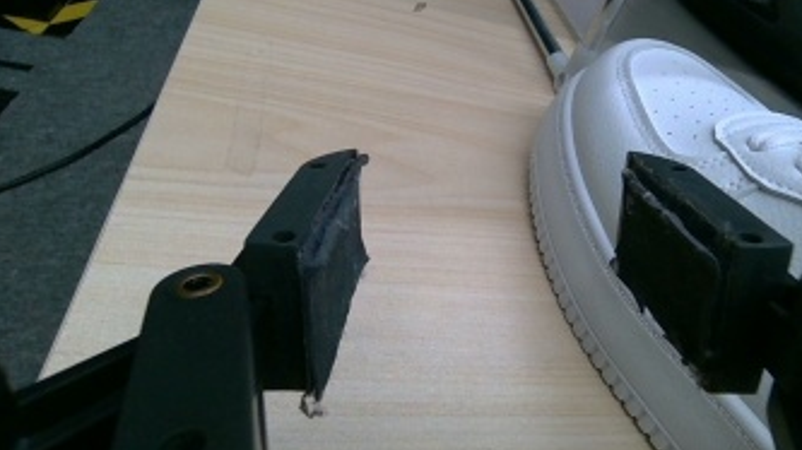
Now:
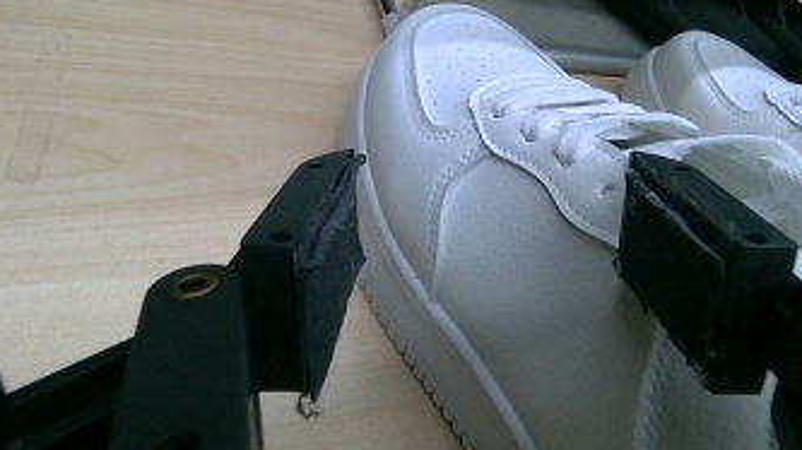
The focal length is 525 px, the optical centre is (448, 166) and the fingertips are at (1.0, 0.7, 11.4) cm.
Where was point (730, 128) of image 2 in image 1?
out of view
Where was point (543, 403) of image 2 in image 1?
out of view
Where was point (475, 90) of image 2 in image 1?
[717, 123]
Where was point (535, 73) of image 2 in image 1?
[767, 113]
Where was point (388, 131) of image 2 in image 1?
[616, 157]
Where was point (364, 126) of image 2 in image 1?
[577, 151]
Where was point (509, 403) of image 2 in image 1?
out of view
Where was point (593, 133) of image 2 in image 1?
out of view
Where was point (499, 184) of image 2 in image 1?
[777, 220]
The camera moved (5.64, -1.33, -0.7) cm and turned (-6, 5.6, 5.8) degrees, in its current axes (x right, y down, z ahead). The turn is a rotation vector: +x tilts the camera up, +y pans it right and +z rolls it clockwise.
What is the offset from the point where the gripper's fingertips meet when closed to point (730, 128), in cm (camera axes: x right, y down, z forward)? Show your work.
Same point in image 1: out of view, so can't triangulate
Depth by eye ≈ 23.4 cm
Right of the camera = (x − centre x) × depth / focal length = (730 − 448) × 23.4 / 525 = 12.6 cm
Down from the camera = (y − centre y) × depth / focal length = (128 − 166) × 23.4 / 525 = -1.7 cm
Offset = (right, down, depth) − fingertips = (12.6, -1.7, 23.4) − (1.0, 0.7, 11.4) = (11.6, -2.4, 12.0) cm
If I closed now, would that point be between the fingertips? no
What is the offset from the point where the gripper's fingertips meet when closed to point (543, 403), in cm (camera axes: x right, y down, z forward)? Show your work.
Same point in image 1: out of view, so can't triangulate
Depth by eye ≈ 12.6 cm
Right of the camera = (x − centre x) × depth / focal length = (543 − 448) × 12.6 / 525 = 2.3 cm
Down from the camera = (y − centre y) × depth / focal length = (403 − 166) × 12.6 / 525 = 5.7 cm
Offset = (right, down, depth) − fingertips = (2.3, 5.7, 12.6) − (1.0, 0.7, 11.4) = (1.3, 5.0, 1.2) cm
If I closed now, would that point be between the fingertips? no
